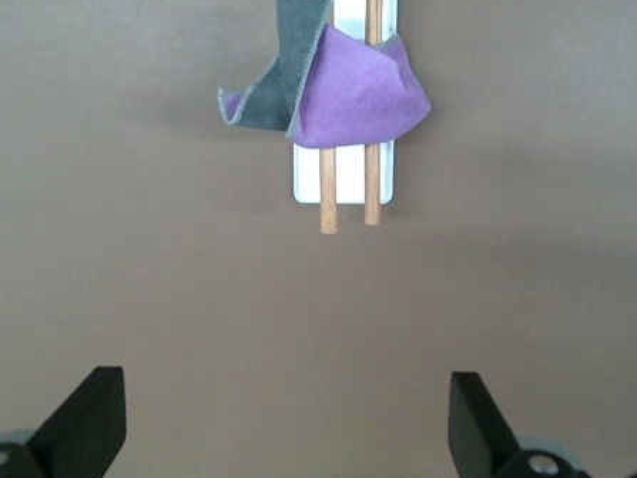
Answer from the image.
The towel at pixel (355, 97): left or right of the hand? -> Right.
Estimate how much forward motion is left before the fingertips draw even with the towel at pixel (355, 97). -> 28.8 cm.
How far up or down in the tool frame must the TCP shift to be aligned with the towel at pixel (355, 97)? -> Up: 11.4 cm.
